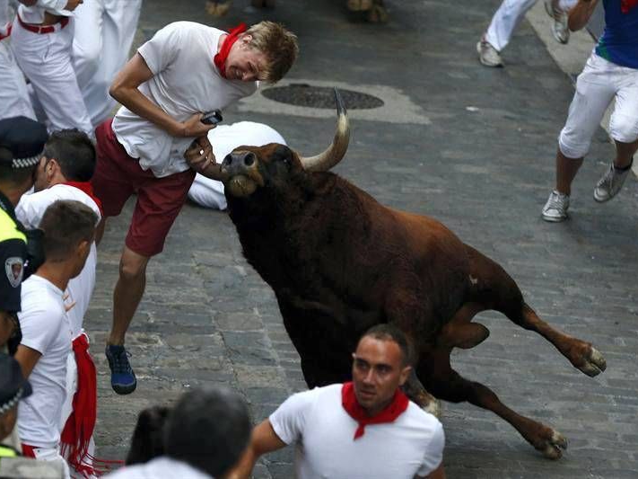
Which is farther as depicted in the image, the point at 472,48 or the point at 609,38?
the point at 472,48

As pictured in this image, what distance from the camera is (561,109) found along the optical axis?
2858 cm

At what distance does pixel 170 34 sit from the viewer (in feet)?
45.7

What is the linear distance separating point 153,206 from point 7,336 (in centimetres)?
499

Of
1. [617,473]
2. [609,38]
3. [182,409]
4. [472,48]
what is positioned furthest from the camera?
[472,48]

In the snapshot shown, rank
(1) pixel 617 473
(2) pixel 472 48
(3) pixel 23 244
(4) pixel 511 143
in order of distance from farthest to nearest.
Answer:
(2) pixel 472 48
(4) pixel 511 143
(1) pixel 617 473
(3) pixel 23 244

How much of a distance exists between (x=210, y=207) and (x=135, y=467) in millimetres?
14105

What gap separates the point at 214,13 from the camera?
31969 millimetres

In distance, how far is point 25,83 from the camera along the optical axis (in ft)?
64.2

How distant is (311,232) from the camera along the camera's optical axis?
12.4m

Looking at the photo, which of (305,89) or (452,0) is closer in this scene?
(305,89)

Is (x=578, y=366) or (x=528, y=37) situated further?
(x=528, y=37)

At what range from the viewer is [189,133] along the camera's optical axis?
14289 mm

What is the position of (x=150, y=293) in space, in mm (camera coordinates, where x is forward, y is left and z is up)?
(18360, 1111, -355)

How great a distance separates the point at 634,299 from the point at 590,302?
51 cm

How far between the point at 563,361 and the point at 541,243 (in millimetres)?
4117

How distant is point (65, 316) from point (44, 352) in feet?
1.17

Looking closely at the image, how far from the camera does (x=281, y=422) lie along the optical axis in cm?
1062

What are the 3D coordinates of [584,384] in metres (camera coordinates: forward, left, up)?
(17.00, -1.62, -0.88)

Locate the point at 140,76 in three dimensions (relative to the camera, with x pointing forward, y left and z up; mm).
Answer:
(14133, 906, 824)

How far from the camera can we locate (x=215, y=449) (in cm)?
714

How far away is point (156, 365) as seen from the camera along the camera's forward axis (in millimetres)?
16172

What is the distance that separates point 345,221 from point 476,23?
21728 millimetres
